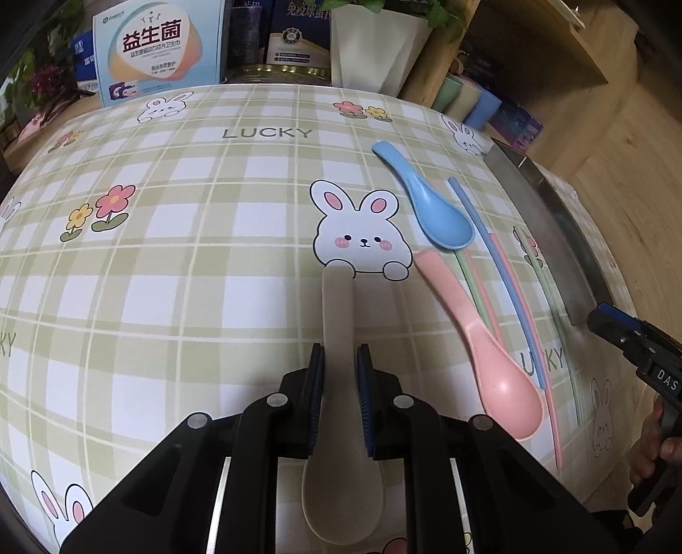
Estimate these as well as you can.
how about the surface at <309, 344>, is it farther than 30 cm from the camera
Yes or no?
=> No
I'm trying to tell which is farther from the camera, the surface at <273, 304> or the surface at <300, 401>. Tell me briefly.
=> The surface at <273, 304>, it's more distant.
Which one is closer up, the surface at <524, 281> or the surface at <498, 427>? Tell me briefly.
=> That would be the surface at <498, 427>.
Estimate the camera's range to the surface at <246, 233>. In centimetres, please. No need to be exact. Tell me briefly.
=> About 16 cm.
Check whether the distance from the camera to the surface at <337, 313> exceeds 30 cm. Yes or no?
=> No
